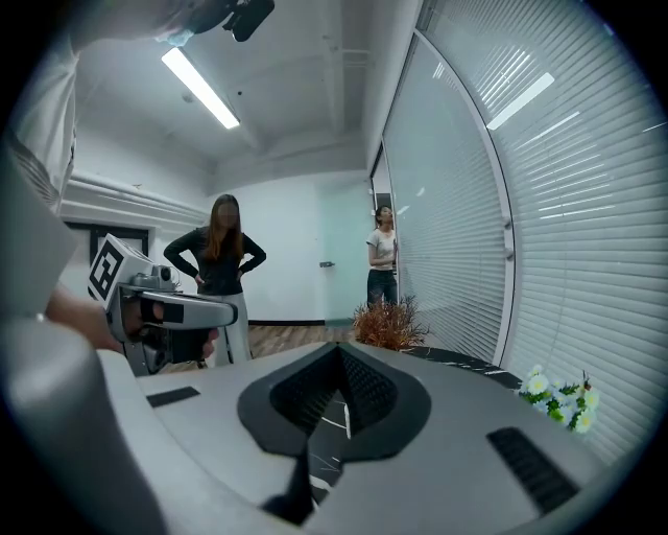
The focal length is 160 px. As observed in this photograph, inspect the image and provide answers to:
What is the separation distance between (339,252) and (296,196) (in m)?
1.172

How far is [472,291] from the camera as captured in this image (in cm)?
53.1

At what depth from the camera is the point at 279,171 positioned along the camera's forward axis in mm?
2444

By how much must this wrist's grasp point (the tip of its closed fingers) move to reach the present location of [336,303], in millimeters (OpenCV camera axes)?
(-22, 554, 2415)

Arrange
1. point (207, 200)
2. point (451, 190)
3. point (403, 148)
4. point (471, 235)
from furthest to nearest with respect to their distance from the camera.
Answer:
1. point (207, 200)
2. point (403, 148)
3. point (451, 190)
4. point (471, 235)

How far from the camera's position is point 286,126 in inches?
85.16

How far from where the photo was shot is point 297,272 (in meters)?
2.519

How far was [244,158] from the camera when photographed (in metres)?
2.466

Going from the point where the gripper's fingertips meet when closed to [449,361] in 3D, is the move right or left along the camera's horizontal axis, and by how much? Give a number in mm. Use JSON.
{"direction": "right", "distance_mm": 408}

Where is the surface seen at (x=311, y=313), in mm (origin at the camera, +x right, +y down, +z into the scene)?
(-451, 802, 2566)

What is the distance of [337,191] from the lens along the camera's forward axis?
239.7cm

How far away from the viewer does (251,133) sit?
1.907 meters

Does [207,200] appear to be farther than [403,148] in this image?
Yes

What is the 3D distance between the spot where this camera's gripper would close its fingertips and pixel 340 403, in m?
0.416

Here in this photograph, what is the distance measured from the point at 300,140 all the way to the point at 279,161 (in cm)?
55.3

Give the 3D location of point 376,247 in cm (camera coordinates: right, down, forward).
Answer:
(39.7, -20.1, 161.8)

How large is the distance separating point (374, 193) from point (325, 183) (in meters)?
0.816

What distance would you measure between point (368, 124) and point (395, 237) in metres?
1.669

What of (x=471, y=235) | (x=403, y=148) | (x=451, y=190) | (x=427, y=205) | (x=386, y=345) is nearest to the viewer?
(x=386, y=345)

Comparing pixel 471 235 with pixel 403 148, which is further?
pixel 403 148

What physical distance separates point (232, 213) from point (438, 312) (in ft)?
4.867

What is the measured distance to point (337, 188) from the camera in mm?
2394

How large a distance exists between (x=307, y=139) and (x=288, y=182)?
36.23 inches

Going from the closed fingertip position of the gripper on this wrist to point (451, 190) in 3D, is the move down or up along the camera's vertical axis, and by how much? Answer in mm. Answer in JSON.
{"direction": "up", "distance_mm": 405}

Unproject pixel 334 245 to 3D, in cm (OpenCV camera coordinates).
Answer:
(-6.1, -33.4, 245.2)

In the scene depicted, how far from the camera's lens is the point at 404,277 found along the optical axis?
4.335 ft

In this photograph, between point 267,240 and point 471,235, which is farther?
point 267,240
